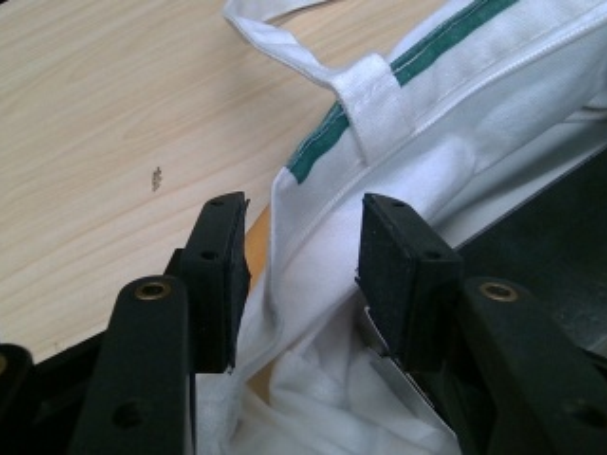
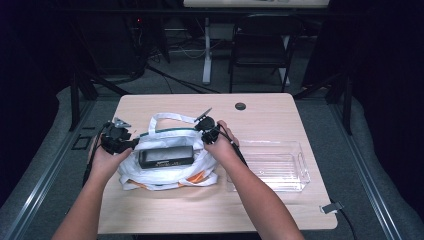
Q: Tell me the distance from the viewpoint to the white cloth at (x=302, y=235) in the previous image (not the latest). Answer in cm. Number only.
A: 15.2
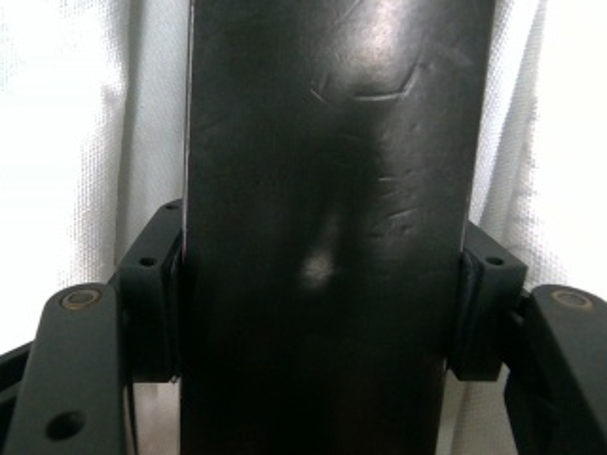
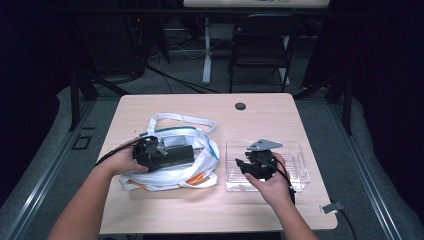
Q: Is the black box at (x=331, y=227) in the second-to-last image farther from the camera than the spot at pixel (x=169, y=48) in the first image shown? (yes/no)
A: No.
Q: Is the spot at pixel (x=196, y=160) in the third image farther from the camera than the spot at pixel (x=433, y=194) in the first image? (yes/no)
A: No.
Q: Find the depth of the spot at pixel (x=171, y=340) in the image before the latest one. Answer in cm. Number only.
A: 7.2
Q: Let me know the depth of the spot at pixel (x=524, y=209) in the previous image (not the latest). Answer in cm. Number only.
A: 9.2
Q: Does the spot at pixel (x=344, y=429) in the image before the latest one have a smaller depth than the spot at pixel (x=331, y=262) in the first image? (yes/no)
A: Yes.
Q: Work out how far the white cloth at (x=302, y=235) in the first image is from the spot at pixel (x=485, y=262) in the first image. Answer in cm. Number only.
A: 6.3
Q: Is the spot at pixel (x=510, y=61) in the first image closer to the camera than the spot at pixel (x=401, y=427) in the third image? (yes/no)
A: No.
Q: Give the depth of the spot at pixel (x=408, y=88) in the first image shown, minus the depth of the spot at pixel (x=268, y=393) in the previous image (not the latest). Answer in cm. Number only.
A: 8.0
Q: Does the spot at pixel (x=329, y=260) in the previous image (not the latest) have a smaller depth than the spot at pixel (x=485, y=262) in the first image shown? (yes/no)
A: Yes.
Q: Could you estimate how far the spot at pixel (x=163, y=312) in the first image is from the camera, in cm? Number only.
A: 6.7
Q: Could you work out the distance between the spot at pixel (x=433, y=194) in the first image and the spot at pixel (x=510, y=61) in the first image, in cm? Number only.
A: 5.8
